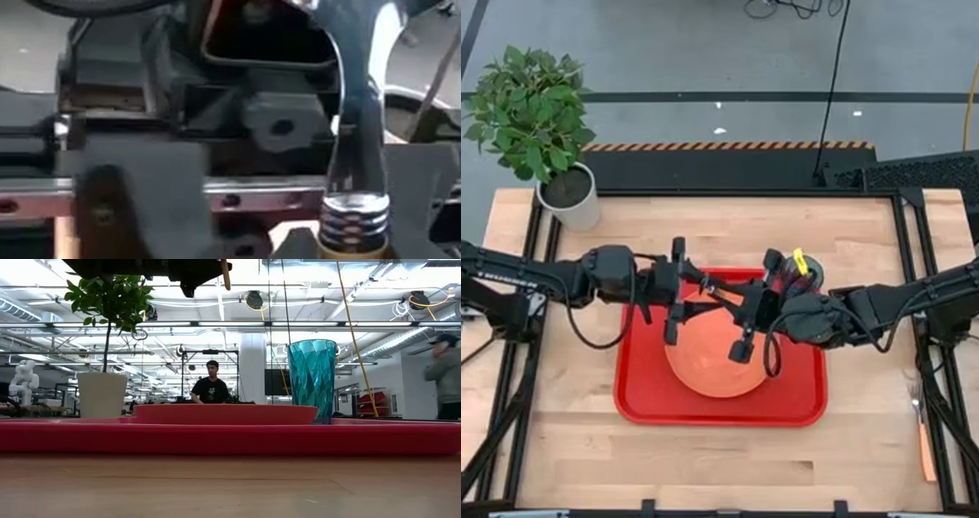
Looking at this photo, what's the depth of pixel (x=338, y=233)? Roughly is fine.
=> 0.09 m.
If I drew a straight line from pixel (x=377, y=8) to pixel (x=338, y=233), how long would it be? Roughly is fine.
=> 0.04 m.
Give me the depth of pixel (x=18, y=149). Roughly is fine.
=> 0.15 m.
